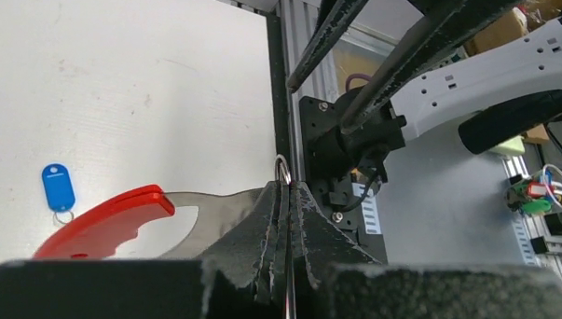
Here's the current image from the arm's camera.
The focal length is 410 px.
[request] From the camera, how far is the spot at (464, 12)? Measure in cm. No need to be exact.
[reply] Looks like 13 centimeters.
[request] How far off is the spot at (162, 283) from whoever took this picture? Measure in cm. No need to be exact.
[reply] The camera is 3 centimeters from the spot at (162, 283).
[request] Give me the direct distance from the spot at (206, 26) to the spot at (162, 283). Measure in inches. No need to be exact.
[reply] Around 23 inches.
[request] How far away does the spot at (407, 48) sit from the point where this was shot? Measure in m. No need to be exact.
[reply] The spot at (407, 48) sits about 0.14 meters away.
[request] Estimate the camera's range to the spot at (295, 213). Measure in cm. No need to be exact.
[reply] Around 11 centimeters.
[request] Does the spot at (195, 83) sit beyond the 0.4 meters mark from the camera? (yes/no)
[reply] Yes.
